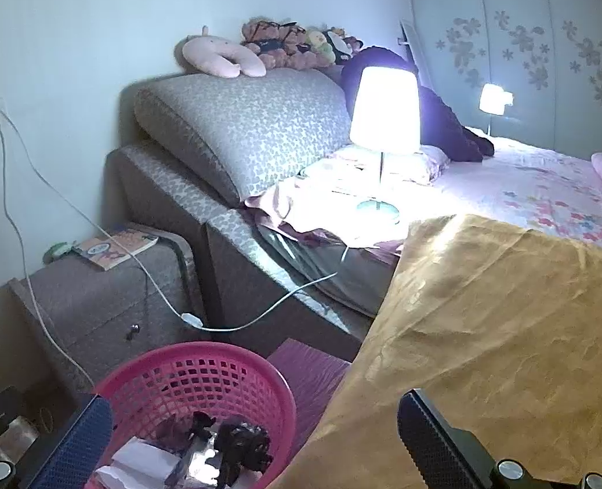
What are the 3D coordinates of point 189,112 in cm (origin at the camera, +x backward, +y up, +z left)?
(-95.6, 39.3, 30.8)

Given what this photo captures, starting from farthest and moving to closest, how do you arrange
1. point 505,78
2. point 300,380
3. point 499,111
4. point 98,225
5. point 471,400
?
point 505,78, point 499,111, point 98,225, point 300,380, point 471,400

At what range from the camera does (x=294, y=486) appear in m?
0.160

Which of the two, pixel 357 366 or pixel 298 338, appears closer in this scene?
pixel 357 366

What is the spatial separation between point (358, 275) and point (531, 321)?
531 mm

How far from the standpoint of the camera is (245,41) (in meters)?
1.390

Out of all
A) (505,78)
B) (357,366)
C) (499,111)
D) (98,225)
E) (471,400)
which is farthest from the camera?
(505,78)

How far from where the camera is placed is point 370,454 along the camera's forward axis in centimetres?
17.4

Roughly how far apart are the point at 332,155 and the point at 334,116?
25.8 cm

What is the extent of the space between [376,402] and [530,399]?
0.116m

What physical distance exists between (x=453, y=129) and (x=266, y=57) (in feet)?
2.739

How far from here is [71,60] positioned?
2.734 ft

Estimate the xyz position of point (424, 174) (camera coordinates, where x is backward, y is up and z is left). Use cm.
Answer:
(-110.5, 23.6, -40.4)

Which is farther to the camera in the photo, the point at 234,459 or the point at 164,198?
the point at 164,198

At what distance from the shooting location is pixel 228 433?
0.315 meters

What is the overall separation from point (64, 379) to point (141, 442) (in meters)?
0.608

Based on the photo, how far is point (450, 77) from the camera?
10.170ft

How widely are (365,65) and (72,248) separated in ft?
4.518

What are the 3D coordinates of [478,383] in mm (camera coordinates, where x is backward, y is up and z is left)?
(-213, -90, -127)

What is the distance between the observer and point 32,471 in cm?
5.2

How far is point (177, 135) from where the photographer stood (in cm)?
97.4

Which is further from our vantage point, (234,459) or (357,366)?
(234,459)

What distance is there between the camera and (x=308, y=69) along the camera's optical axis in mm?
1553
